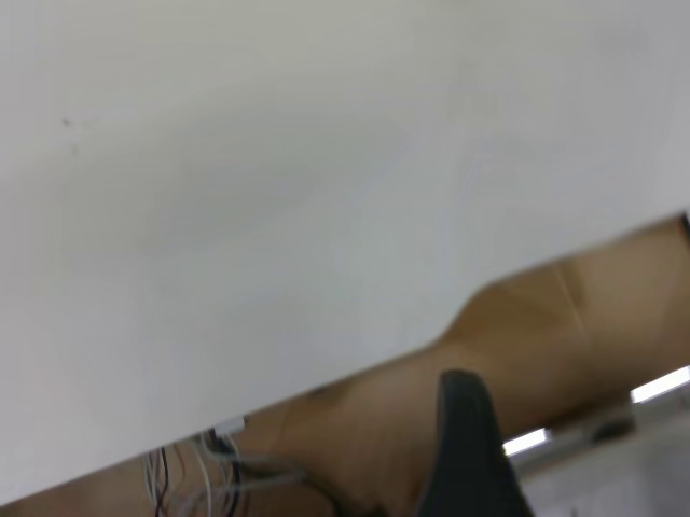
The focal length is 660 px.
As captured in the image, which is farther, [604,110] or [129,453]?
[604,110]

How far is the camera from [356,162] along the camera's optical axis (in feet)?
1.516

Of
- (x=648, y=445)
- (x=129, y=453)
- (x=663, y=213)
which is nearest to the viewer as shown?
(x=129, y=453)

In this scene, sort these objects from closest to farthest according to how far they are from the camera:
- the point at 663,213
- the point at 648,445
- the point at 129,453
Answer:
the point at 129,453, the point at 663,213, the point at 648,445

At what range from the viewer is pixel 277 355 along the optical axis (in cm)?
43.9

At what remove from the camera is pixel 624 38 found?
0.482 m

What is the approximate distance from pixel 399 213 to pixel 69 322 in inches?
9.13

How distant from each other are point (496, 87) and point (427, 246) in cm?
12.6

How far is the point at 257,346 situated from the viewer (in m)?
0.440

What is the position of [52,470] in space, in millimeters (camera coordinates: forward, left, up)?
(424, 191, -130)

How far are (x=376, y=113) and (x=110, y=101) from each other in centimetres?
18.6

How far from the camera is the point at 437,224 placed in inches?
17.95

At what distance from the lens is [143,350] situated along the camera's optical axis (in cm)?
43.7

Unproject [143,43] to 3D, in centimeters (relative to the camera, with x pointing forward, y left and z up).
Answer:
(47.3, 14.8, 15.9)

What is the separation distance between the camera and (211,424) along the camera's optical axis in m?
0.431

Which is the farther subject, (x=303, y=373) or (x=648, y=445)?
(x=648, y=445)

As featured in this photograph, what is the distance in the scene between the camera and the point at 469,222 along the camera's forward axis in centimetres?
45.7

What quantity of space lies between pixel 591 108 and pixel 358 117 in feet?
0.542

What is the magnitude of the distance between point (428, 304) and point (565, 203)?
0.393 feet

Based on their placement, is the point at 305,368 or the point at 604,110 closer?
the point at 305,368

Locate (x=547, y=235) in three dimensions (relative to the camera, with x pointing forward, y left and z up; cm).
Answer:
(45.7, -13.4, 2.2)

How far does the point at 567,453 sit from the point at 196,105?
57.5 cm

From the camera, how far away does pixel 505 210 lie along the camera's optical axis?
18.07 inches
